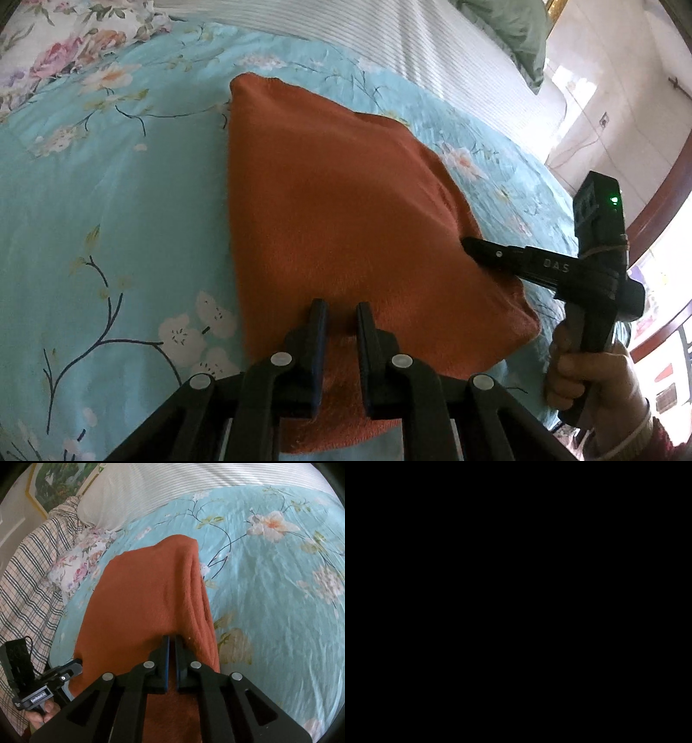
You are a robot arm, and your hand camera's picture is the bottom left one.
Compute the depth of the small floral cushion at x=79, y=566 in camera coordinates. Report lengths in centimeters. 51.2
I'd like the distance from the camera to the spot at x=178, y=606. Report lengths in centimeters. 12.7
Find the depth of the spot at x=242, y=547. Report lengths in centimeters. 17.6
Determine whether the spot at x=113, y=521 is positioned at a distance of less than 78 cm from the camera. Yep.
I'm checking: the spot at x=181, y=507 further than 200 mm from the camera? Yep.
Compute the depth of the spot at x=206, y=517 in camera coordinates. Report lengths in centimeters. 26.3
